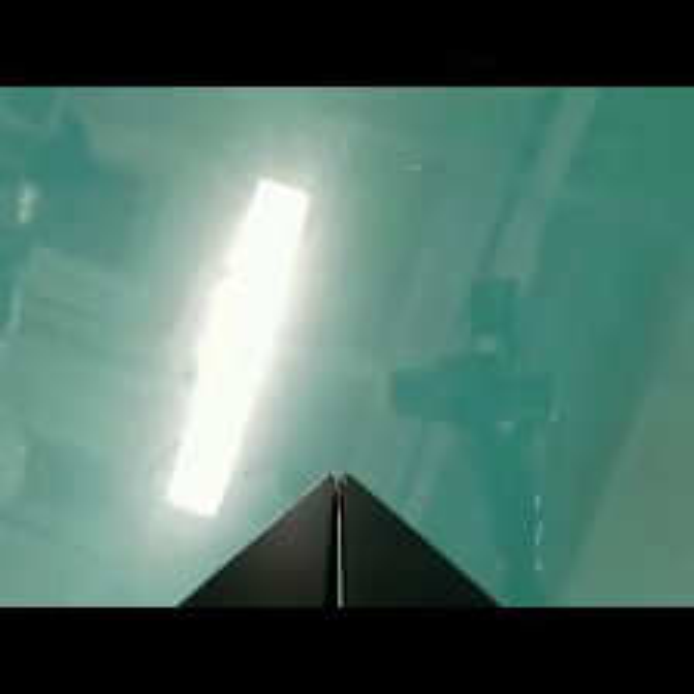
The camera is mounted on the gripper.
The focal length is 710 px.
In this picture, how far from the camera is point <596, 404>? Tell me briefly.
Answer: In this image, the depth of point <596, 404> is roughly 0.335 m.
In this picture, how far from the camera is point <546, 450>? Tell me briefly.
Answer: In this image, the depth of point <546, 450> is roughly 0.342 m.
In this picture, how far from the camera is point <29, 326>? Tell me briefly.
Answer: In this image, the depth of point <29, 326> is roughly 0.392 m.
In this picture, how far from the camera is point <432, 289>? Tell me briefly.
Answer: In this image, the depth of point <432, 289> is roughly 0.346 m.
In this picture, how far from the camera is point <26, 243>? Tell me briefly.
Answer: In this image, the depth of point <26, 243> is roughly 0.388 m.
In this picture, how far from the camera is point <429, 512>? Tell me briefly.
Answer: In this image, the depth of point <429, 512> is roughly 0.357 m.
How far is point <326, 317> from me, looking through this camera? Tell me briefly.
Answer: The range from the camera to point <326, 317> is 0.358 m.
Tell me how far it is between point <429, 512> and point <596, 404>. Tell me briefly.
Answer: The 3D distance between point <429, 512> and point <596, 404> comes to 0.096 m.
